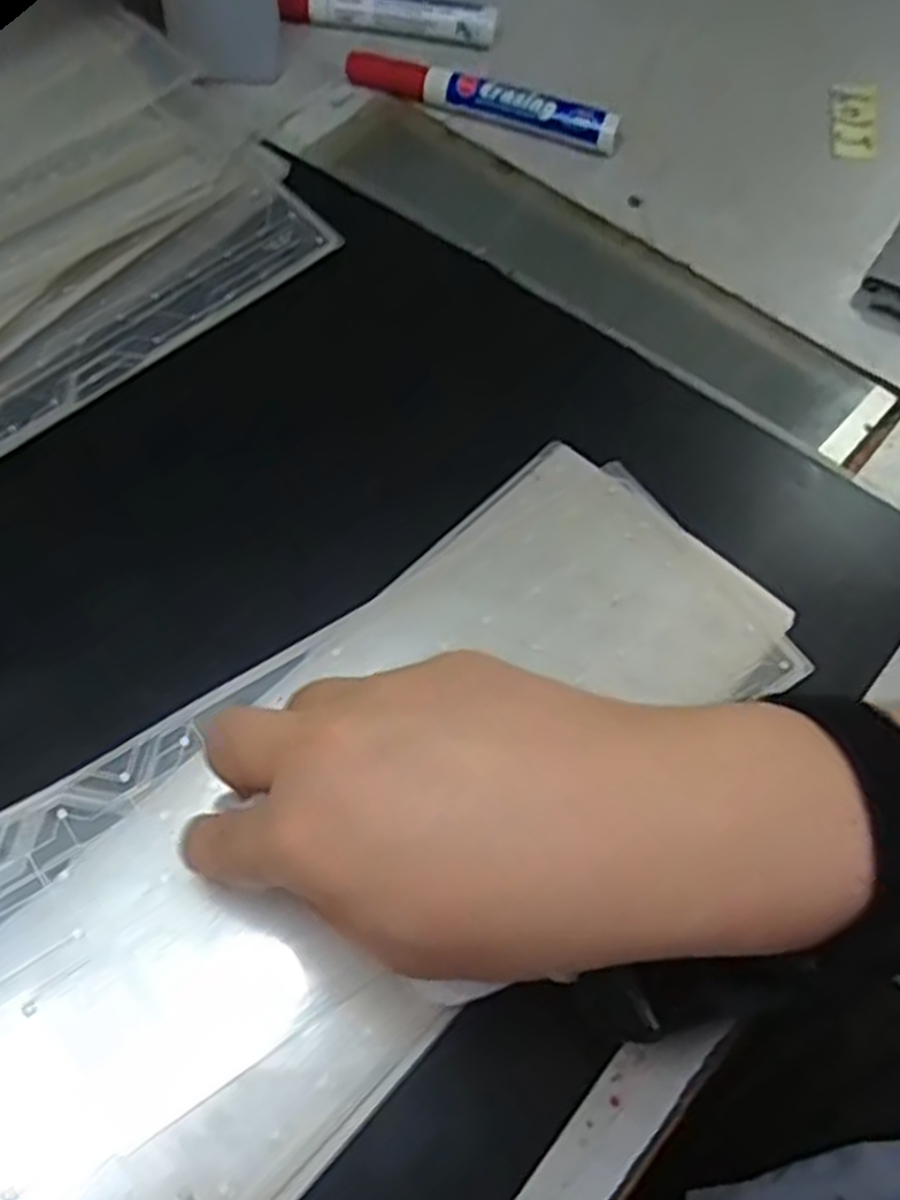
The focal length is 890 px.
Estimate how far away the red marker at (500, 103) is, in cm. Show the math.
Edge pixels: (346, 61), (618, 138)
Real size parallel to the image plane ≈ 14.0 cm
Size in the image = √((618 - 346)² + (138 - 61)²) = 283 px
Depth = focal length · real size / size in the image = 890 · 14.0 / 283 = 44.0 cm
